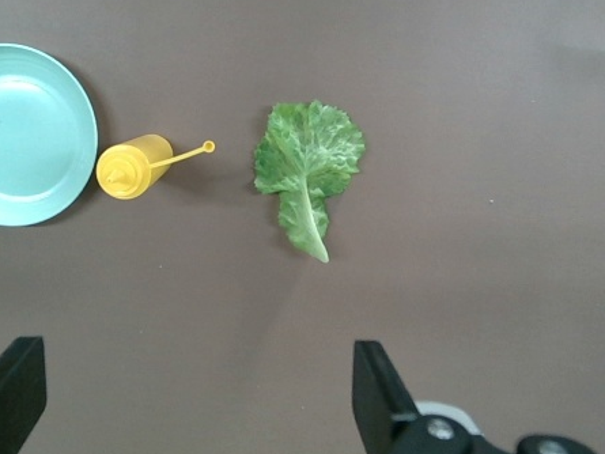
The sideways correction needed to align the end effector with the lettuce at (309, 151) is 9.1 cm to the right.
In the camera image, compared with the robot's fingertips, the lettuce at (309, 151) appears higher.
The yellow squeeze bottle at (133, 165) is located 29.6 cm from the end effector's fingertips.
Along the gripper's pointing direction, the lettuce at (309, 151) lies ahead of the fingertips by 41.1 cm.
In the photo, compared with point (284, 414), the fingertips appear higher.
